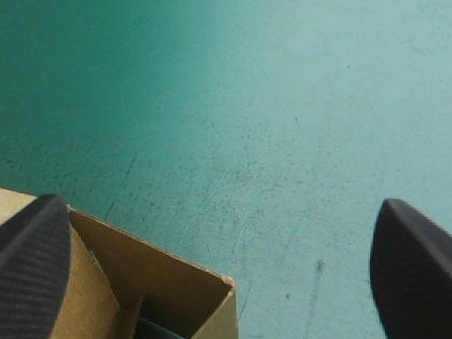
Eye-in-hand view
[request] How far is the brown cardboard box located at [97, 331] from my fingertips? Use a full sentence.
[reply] The distance separating the brown cardboard box located at [97, 331] from the fingertips is 33.8 cm.
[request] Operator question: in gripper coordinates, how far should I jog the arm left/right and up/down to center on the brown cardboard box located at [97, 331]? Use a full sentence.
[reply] To center the brown cardboard box located at [97, 331] on the tool axis, the gripper moves 9.2 cm left and 24.3 cm down.
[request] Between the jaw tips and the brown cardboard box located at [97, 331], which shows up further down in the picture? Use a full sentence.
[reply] In the picture, the brown cardboard box located at [97, 331] appears further down.
